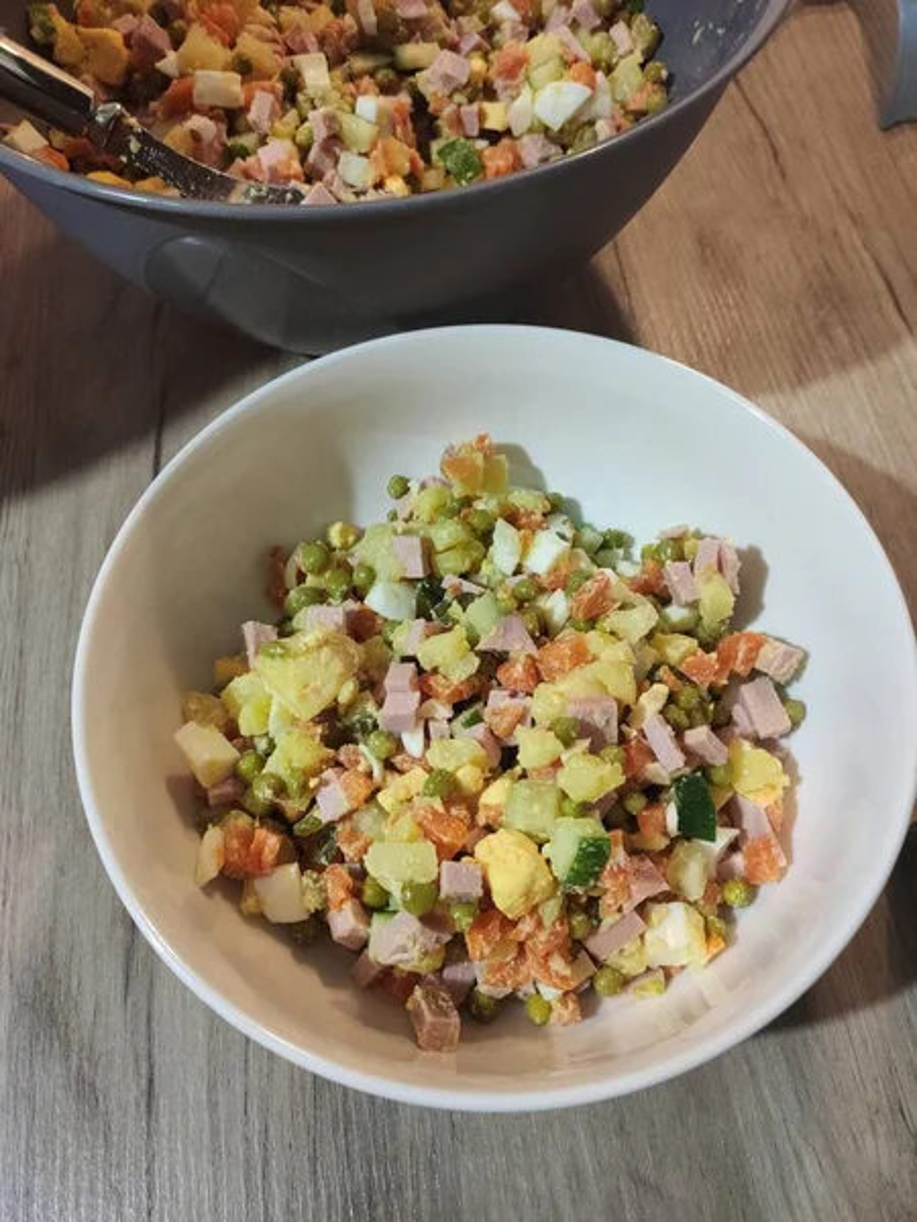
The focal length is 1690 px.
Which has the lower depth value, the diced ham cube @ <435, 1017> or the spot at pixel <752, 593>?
The diced ham cube @ <435, 1017>
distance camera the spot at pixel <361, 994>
About 35.3 centimeters
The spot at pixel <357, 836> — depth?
About 36.2 centimeters
